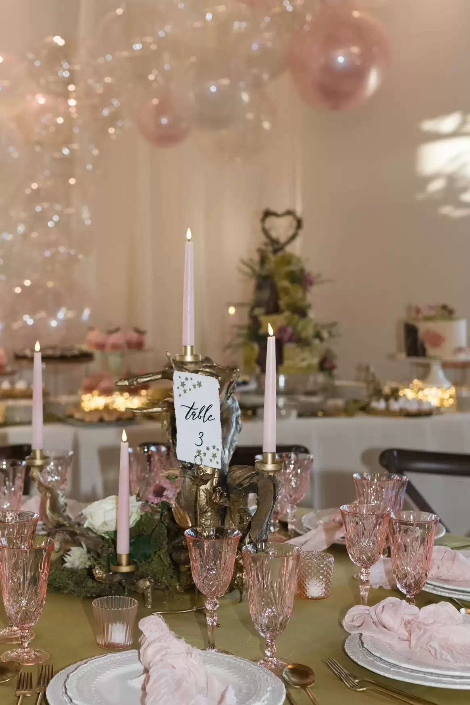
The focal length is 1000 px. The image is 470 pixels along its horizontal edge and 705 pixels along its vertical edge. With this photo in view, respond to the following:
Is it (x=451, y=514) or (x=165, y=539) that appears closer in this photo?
(x=165, y=539)

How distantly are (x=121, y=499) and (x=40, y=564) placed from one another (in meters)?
0.27

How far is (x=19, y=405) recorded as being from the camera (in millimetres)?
3755

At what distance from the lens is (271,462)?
166cm

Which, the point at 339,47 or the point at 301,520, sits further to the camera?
the point at 339,47

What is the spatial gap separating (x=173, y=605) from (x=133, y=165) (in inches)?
155

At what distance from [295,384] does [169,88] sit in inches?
71.2

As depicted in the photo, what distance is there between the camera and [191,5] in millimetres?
5067

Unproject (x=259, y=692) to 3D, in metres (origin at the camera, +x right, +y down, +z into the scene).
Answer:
(0.03, 0.45, 1.33)

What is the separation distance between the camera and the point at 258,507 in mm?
1729

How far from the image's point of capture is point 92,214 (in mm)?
5425

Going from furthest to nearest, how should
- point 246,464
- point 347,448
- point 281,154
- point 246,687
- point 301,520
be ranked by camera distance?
point 281,154 → point 347,448 → point 246,464 → point 301,520 → point 246,687

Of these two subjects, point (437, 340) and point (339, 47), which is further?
point (339, 47)

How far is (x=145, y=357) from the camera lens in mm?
4778

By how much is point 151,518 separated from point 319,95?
155 inches

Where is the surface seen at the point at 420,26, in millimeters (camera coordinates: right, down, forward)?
(1077, -1891, 5914)

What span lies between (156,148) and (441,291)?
1845mm

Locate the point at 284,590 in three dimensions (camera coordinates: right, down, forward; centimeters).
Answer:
(7, 34, 142)

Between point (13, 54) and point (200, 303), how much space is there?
6.07 ft

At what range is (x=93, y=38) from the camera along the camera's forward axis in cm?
504

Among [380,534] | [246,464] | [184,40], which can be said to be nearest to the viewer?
[380,534]

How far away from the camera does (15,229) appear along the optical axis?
5294 millimetres

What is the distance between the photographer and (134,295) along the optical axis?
5499 mm
